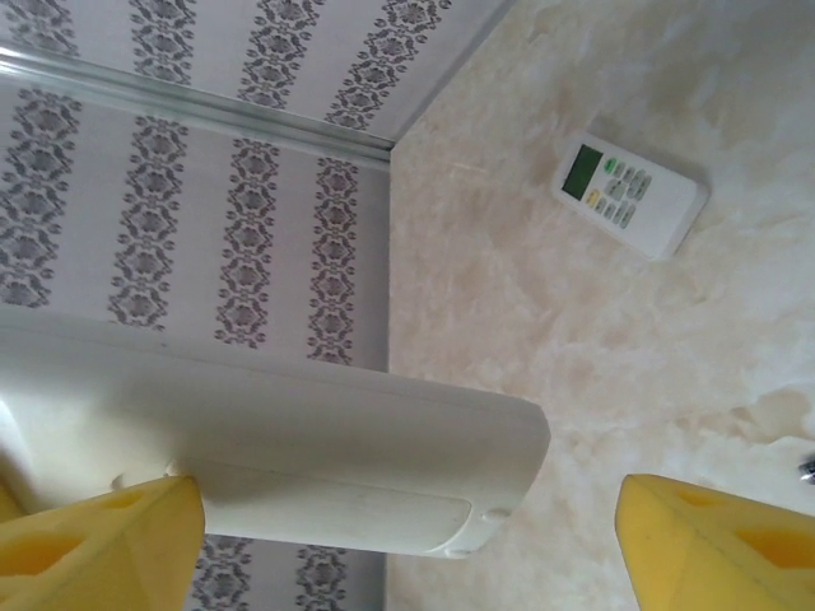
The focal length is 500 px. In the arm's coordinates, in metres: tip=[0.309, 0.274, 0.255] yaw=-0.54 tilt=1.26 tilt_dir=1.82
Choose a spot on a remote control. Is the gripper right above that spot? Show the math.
Remote control: at (630, 197)
Where the gripper would land: (439, 498)
Gap right in the picture ≈ -0.123 m (measured parallel to the ground, though from here the point appears right of the landing spot)
Gap up in the picture ≈ 0.176 m
Picture right, in the arm's axes = (cos(yaw), sin(yaw)) = (cos(-0.54), sin(-0.54)) = (0.858, -0.514)
Picture up, in the arm's axes = (-sin(yaw), cos(yaw)) = (0.514, 0.858)
Move = gap right * picture right + gap up * picture up = -0.123 * (0.858, -0.514) + 0.176 * (0.514, 0.858) = (-0.015, 0.214) m
New position = tip + move = (0.309, 0.274) + (-0.015, 0.214) = (0.294, 0.488) m
Distance to move = sqrt((-0.015)^2 + 0.214^2) = 0.215 m
Lined up (within 0.02 m)? 0.215 >= 0.02, so no
